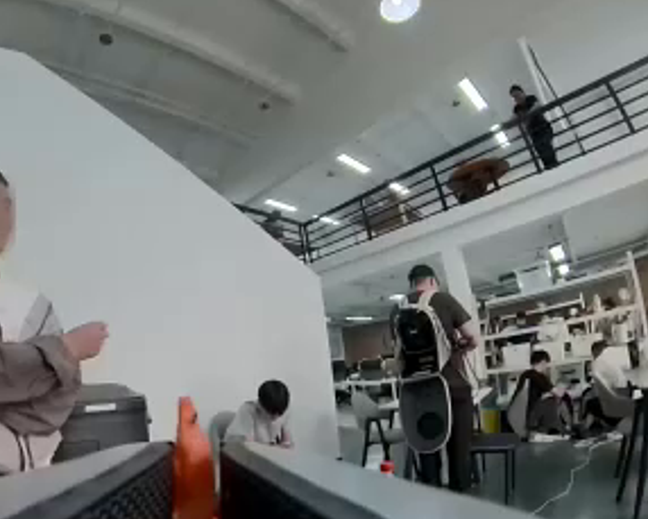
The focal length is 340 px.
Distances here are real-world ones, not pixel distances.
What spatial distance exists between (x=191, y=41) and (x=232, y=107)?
4.875 feet

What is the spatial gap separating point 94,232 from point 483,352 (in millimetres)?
4215

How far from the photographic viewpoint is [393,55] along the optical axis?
5.11 metres

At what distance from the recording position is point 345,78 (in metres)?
5.56

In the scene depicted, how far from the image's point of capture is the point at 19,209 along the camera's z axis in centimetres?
140.7

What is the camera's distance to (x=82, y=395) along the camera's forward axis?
1.10m

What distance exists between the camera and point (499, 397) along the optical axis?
389.9cm

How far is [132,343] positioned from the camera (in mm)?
1836

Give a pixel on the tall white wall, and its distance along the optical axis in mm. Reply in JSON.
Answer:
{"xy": [134, 200], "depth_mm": 2072}

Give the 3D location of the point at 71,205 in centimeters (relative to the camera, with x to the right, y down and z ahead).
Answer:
(-150.6, -35.4, 168.3)

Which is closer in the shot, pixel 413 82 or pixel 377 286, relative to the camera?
pixel 413 82

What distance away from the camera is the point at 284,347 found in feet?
9.61

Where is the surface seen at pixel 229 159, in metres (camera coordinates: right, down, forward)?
(-1.877, -2.117, 6.861)

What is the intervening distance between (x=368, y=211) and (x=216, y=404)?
4219 millimetres

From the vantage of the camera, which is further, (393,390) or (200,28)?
(393,390)

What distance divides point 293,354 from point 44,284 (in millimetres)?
2122

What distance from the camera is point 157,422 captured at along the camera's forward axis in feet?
6.11

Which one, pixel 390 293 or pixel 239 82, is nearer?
pixel 239 82
